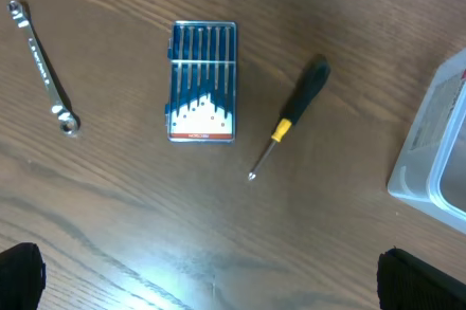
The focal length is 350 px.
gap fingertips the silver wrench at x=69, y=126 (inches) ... 13
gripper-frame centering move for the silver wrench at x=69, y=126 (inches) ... left 6 and down 3
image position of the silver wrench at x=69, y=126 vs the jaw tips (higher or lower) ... higher
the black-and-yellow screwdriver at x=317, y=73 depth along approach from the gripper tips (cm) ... 30
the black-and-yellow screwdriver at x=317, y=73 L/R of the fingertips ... right
